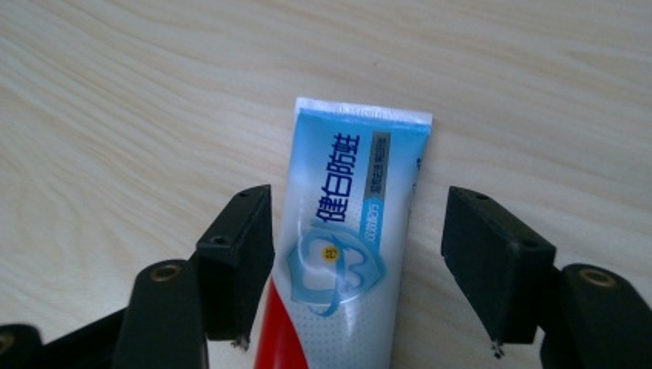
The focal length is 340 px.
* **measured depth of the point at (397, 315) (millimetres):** 124
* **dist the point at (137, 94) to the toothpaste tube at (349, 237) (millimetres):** 143
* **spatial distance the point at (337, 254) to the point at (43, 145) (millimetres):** 170
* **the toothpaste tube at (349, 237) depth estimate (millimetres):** 112
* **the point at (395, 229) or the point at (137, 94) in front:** point at (395, 229)
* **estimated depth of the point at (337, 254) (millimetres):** 109
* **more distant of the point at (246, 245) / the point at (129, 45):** point at (129, 45)
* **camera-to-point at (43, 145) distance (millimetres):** 173
